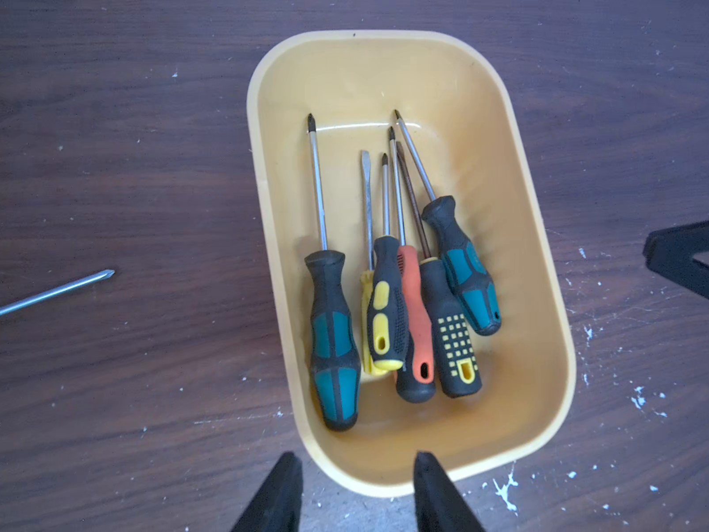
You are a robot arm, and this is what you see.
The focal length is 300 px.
<question>Given the point at (201, 147) and the point at (273, 86), return the one farther from the camera.</question>
<answer>point at (201, 147)</answer>
<question>For the point at (605, 279) and the point at (313, 189), how much farther from the camera is the first in metres? Roughly is fine. Number only.</question>
<answer>0.04</answer>
<question>Let me check the distance from the point at (394, 246) to the point at (188, 473). (in metres) Roughly is fine. Number only.</question>
<answer>0.19</answer>
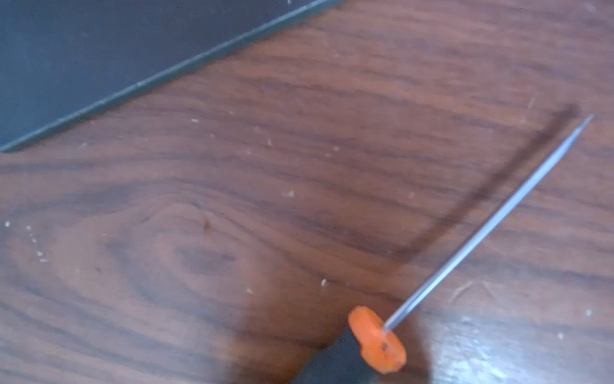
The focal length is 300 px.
<question>Let me check the distance from the point at (417, 54) to the point at (438, 349). (in metres) Roughly is fine. Number only.</question>
<answer>0.08</answer>
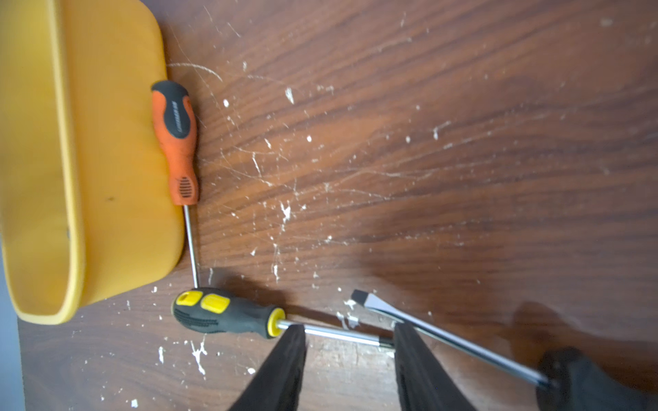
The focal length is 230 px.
<question>Let me check the distance from the point at (333, 289) to the point at (606, 207). (in metres) Roughly is fine. Number only.</question>
<answer>0.12</answer>
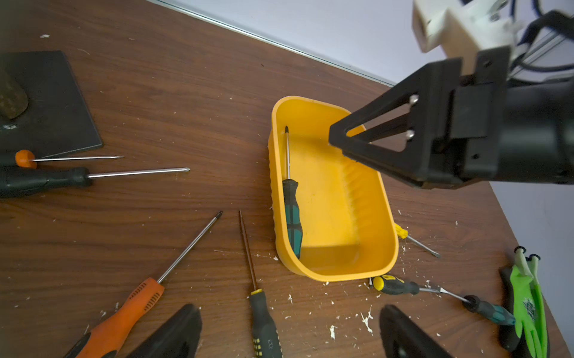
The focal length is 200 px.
<question>Let me check the distance from the point at (252, 192) to the point at (326, 311). (in metres) Roughly is fine. Number only.</question>
<answer>0.18</answer>
